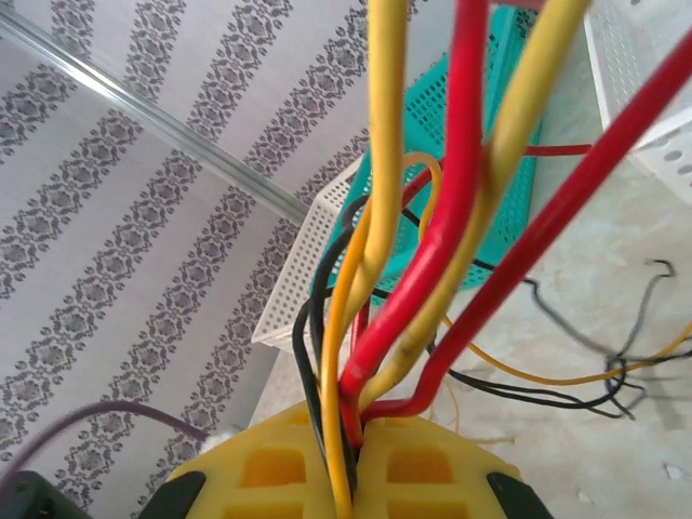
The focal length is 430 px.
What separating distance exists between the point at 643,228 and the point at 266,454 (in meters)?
0.337

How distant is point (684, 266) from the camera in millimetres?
270

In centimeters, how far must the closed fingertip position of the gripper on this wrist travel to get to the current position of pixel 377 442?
2.2

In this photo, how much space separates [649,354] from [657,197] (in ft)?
0.410

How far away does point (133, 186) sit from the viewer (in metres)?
0.822

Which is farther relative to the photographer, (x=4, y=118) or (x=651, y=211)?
(x=4, y=118)

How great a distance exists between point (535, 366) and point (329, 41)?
0.532 metres

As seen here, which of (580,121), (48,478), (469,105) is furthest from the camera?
(48,478)

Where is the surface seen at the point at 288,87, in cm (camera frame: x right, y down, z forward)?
(-9.8, -30.0, 71.7)

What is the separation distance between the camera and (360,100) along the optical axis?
694 millimetres

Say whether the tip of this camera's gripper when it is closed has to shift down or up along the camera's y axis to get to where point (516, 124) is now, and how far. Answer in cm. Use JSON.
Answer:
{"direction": "up", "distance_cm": 5.0}

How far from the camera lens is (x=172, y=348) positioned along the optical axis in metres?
0.783

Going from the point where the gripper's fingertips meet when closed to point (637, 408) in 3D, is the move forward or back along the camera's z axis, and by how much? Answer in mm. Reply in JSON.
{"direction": "forward", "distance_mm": 157}

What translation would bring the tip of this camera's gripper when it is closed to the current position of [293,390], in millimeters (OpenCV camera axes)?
(-84, 165, 579)

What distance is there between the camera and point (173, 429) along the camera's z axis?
747 mm

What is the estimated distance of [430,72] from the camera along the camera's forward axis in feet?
1.911

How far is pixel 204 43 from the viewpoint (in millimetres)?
697

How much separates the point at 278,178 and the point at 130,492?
2.119 feet

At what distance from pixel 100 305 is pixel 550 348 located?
0.720 m

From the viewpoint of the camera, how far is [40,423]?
65.3cm

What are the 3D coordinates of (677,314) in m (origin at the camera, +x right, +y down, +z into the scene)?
(0.204, 0.031, 0.259)

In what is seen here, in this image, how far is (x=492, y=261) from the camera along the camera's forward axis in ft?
1.240

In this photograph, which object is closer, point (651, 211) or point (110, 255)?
point (651, 211)

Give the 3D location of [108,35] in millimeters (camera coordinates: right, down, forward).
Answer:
(-419, -403, 741)

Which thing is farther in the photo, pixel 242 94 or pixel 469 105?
pixel 242 94

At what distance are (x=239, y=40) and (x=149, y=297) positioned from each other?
0.475m

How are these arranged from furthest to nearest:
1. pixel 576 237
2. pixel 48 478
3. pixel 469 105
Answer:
pixel 48 478, pixel 576 237, pixel 469 105
